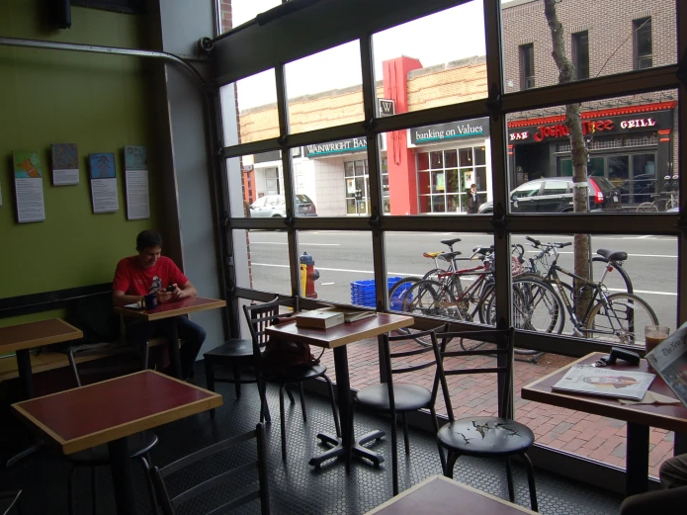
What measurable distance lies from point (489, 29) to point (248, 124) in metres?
2.44

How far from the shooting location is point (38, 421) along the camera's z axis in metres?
2.10

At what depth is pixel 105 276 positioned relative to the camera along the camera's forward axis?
15.7ft

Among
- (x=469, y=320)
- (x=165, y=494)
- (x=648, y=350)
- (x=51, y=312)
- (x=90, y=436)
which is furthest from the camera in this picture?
(x=51, y=312)

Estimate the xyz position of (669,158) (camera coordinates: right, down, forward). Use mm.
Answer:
(1373, -416, 2446)

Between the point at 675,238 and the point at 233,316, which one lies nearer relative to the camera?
the point at 675,238

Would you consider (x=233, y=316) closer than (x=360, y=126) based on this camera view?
No

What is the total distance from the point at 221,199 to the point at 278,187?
2.65ft

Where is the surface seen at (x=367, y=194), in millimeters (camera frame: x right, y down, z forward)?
(156, -417, 3839)

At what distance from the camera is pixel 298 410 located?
13.6ft

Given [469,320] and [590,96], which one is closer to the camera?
[590,96]

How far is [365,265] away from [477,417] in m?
1.56

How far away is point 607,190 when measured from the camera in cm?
265

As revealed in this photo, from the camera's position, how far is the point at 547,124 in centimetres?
285

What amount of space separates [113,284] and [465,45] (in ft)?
9.86

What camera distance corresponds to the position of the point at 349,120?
390 cm

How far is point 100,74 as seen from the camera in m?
4.74

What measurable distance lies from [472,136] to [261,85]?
212 centimetres

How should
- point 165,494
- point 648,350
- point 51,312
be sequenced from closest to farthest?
point 165,494
point 648,350
point 51,312

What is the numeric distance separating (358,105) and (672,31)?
1914mm

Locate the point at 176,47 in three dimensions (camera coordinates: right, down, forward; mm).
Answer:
(-1402, -1759, 4898)

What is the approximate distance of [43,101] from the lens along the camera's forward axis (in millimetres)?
4457

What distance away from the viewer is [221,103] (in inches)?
200
